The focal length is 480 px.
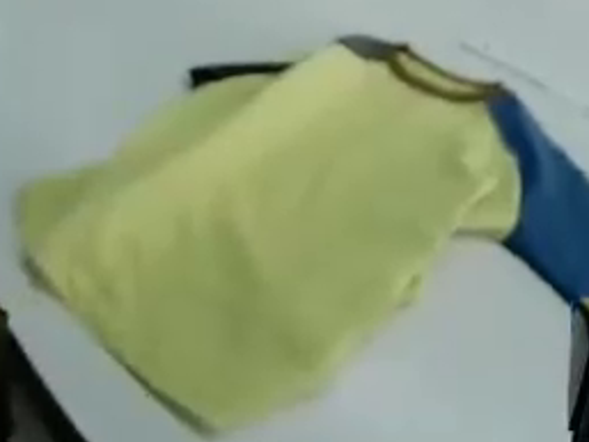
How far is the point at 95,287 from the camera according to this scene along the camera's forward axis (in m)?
0.29

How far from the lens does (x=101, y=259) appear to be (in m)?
0.30

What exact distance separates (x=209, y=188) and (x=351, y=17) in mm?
361

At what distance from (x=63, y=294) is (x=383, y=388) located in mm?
200

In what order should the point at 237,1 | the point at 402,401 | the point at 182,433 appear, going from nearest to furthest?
1. the point at 182,433
2. the point at 402,401
3. the point at 237,1

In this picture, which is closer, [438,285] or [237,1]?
[438,285]

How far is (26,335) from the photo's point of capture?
26.1 cm

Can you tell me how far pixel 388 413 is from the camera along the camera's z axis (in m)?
0.26

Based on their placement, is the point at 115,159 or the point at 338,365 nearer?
the point at 338,365

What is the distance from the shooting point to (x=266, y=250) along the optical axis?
12.61 inches

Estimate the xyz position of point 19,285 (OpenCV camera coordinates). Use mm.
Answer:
(-176, 51, 281)

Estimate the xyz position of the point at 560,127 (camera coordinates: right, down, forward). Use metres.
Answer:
(0.288, -0.087, 0.463)

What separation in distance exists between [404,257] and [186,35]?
361 mm

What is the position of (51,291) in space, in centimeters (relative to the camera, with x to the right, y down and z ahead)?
(-15.3, 5.3, 28.3)

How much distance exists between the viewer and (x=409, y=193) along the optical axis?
1.208 feet

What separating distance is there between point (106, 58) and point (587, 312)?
1.618 ft

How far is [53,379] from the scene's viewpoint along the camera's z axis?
9.70 inches

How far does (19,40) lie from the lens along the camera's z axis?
0.48 m

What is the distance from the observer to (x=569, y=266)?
0.33 metres

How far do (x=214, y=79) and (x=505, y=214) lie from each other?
290mm

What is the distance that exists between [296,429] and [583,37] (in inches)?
28.54

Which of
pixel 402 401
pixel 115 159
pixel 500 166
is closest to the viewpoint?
pixel 402 401

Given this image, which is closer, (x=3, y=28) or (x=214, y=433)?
(x=214, y=433)
